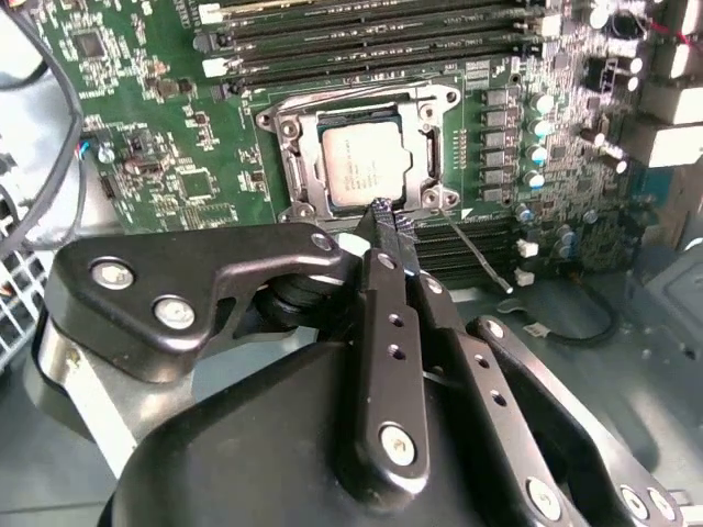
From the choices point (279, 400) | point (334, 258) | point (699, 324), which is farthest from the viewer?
point (699, 324)

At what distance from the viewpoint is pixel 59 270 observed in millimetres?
67

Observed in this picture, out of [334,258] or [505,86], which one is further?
[505,86]

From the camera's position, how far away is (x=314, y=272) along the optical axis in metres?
0.107

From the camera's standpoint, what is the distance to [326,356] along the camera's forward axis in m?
0.083

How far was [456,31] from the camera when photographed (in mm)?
199

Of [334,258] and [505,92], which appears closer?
[334,258]

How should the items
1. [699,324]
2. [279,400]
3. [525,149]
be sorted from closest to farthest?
1. [279,400]
2. [699,324]
3. [525,149]

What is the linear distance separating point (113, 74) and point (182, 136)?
0.136 feet

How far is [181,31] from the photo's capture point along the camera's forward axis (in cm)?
19.9

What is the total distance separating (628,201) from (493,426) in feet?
0.754

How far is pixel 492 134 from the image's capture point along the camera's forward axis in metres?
0.220

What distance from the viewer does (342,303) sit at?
0.371 ft

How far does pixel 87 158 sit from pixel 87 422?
219 mm

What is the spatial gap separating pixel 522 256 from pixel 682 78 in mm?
111

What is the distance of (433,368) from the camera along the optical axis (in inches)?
3.90

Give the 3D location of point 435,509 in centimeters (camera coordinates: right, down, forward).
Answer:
(1.3, 3.7, 6.4)

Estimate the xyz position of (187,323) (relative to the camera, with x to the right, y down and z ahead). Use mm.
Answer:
(-26, 10, 69)

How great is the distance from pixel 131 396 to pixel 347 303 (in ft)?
0.191

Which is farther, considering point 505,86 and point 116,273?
point 505,86

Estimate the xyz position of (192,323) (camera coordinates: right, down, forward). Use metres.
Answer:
(-0.025, 0.010, 0.070)

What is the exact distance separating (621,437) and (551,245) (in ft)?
0.380

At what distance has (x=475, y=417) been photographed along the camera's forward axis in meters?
0.078
